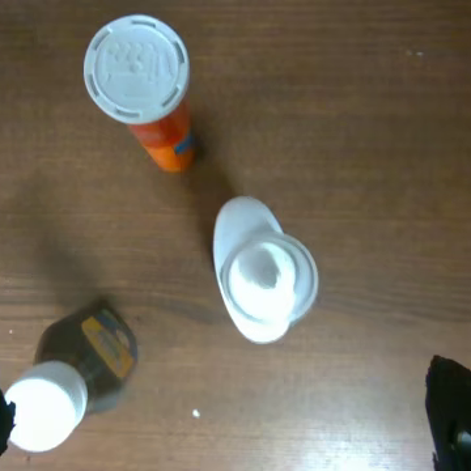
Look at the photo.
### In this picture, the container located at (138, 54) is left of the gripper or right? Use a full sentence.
The container located at (138, 54) lies to the gripper's left.

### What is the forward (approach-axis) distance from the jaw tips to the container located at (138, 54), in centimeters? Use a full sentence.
Depth-wise, along the approach, the container located at (138, 54) lies in front of the fingers by 7.7 centimeters.

